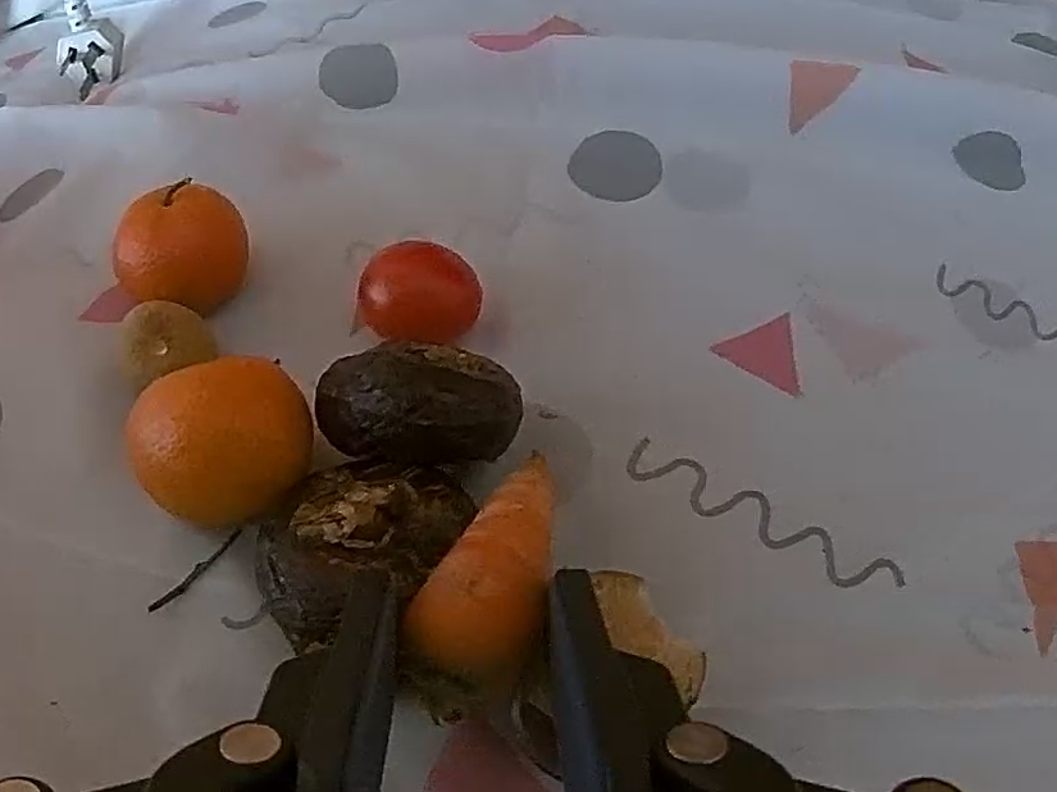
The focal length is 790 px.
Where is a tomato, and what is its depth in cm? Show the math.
Pixel: (419, 294)
Edge pixels: (358, 292), (482, 292)
Span in pixels = 482 − 358 = 124 px
Actual span ≈ 3.0 cm
Distance from the camera = focal length × actual span / span in pixels = 790 × 3.0 / 124 = 19.1 cm
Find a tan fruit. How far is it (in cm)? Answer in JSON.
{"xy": [163, 340], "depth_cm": 18.0}
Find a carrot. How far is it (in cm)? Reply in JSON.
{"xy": [475, 618], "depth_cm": 11.1}
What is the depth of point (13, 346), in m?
0.207
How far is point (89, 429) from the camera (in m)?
0.186
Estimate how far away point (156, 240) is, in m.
0.192
